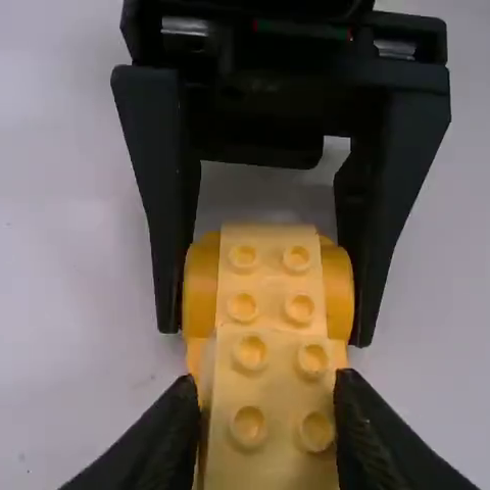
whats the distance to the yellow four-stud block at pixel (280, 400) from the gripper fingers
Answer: 8 millimetres
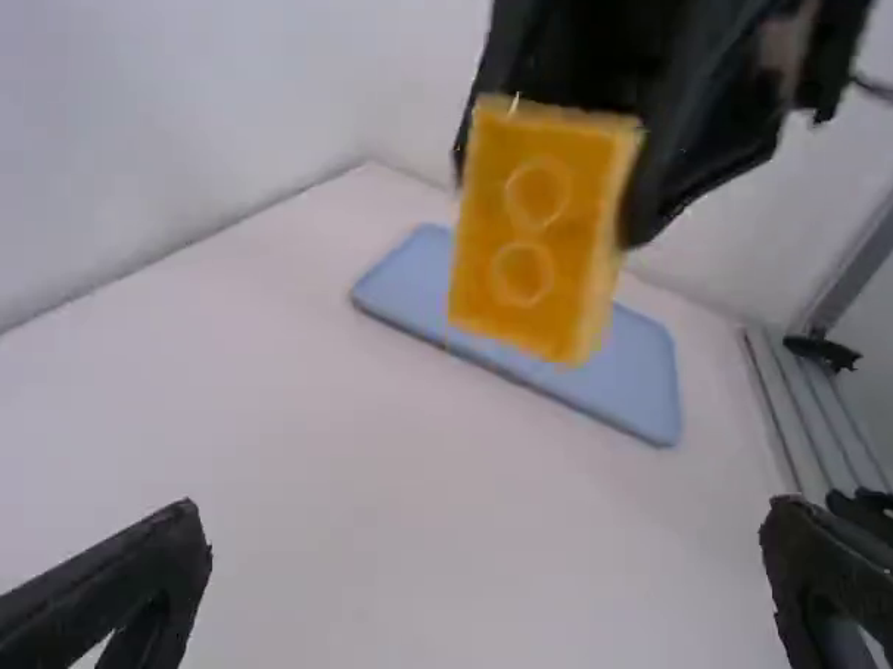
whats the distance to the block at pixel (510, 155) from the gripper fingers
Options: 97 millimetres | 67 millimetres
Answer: 67 millimetres
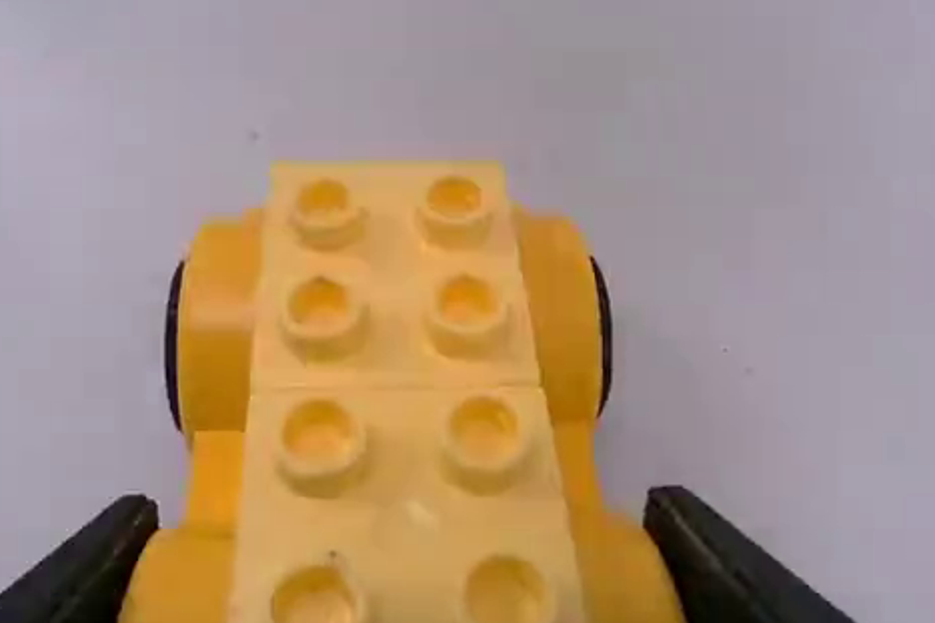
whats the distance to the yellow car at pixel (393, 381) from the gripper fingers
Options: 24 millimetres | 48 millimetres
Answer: 24 millimetres
